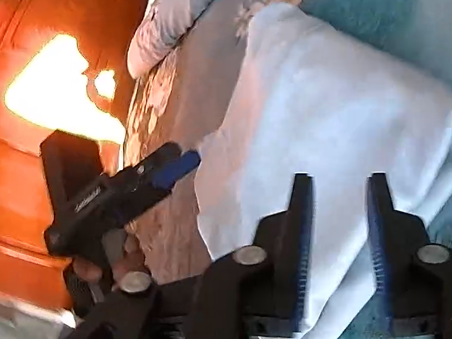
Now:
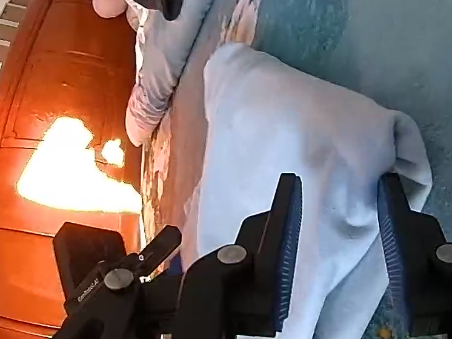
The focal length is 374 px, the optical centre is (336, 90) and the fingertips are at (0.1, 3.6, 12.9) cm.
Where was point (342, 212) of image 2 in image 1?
[402, 172]
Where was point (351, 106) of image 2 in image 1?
[429, 89]
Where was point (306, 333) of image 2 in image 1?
[337, 274]
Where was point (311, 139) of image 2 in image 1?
[387, 110]
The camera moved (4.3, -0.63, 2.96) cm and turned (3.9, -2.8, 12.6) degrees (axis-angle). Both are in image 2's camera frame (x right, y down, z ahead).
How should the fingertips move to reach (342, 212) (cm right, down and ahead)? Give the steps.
In image 1: (402, 172)
Lens distortion: small
Corrected for the turn = (402, 172) rotated by (-3.9, 2.8, -12.6) degrees = (442, 181)
Shift in x = 442 - 342 = 100 px
Pixels from centre = 442 - 336 = 106 px
Depth = (focal length × move right - pixels from centre × move ahead) / shift = (374 × 4.3 - 106 × 2.96) / 100 = (1608.2 - 313.76) / 100 = 1294.44 / 100 = 12.9 cm
Right of the camera ≈ 0.2 cm
Down from the camera ≈ 4.4 cm
Offset = (right, down, depth) - fingertips = (0.2, 4.4, 12.9) - (0.1, 3.6, 12.9) = (0.1, 0.8, 0.0) cm
Would the fingertips close on that exact spot? yes
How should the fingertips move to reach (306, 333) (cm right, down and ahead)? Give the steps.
In image 1: (337, 274)
Lens distortion: too large to triangulate
Depth ≈ 12.9 cm
Right of the camera ≈ -1.2 cm
Down from the camera ≈ 10.0 cm
Offset = (right, down, depth) - fingertips = (-1.2, 10.0, 12.9) - (0.1, 3.6, 12.9) = (-1.3, 6.4, 0.0) cm
Would the fingertips close on that exact spot? no
